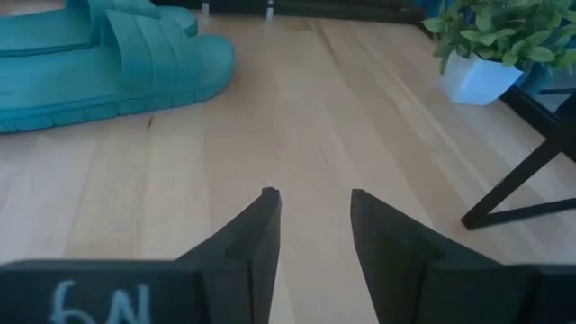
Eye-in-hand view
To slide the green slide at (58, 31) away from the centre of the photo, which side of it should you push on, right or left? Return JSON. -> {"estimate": "right"}
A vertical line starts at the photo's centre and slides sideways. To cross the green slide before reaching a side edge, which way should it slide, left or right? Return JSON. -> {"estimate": "left"}
